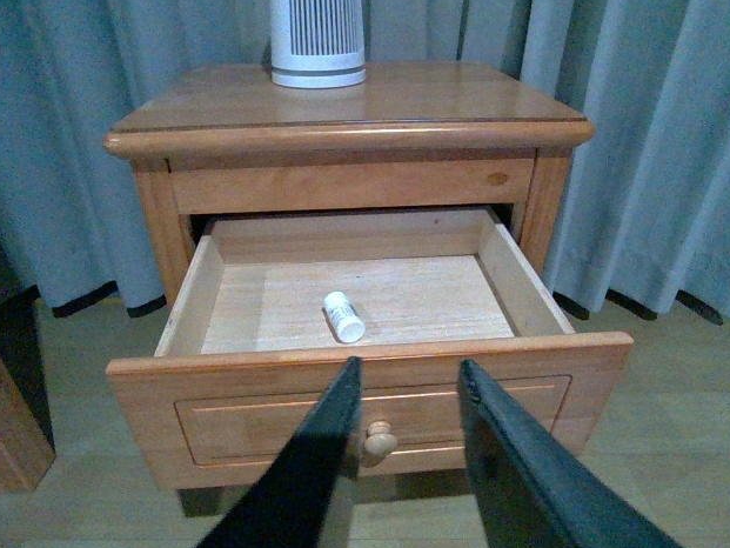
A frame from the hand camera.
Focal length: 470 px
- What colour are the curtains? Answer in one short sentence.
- The curtains are blue.
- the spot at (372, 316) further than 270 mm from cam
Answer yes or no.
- yes
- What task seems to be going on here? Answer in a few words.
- Opening or closing a drawer
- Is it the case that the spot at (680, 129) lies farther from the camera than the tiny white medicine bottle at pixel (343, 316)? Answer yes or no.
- yes
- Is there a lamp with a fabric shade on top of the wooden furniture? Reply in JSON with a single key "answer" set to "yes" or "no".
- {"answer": "no"}
